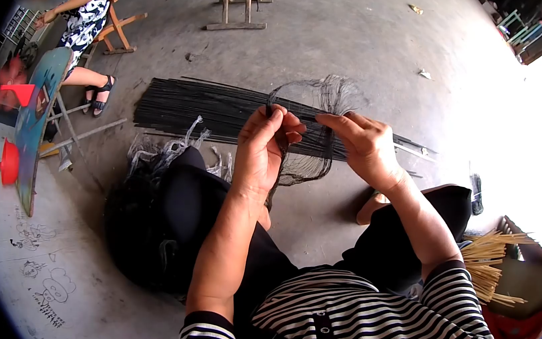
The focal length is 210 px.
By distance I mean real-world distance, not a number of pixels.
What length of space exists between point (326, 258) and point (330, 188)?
0.266 meters

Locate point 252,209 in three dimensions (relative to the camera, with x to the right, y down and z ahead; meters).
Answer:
(-0.026, 0.056, 0.289)

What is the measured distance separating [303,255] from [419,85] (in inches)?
38.31

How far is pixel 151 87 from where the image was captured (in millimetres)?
796

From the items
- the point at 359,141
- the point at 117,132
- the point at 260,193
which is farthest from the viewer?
the point at 117,132

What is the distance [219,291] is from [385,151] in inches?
12.50

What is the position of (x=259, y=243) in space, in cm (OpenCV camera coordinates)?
(-2.4, 15.6, 41.4)

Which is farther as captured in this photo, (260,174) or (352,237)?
(352,237)

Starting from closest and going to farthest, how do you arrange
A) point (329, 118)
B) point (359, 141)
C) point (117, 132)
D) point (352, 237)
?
1. point (359, 141)
2. point (329, 118)
3. point (352, 237)
4. point (117, 132)

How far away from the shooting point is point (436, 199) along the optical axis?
29.6 centimetres

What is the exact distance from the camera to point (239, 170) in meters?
0.273

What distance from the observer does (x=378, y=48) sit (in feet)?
2.619

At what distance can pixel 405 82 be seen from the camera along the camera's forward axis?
2.517 ft

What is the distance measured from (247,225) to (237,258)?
5.8 cm

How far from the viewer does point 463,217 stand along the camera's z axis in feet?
0.878

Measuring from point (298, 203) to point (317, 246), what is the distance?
177mm

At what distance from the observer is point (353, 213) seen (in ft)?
2.396

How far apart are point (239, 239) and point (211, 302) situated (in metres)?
0.114

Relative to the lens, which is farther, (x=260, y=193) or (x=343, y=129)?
(x=260, y=193)

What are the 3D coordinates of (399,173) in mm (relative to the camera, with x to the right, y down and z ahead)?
(178, 6, 246)

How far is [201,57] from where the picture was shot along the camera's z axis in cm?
81.5

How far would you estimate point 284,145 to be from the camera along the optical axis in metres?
0.312

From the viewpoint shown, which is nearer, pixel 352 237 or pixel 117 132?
pixel 352 237
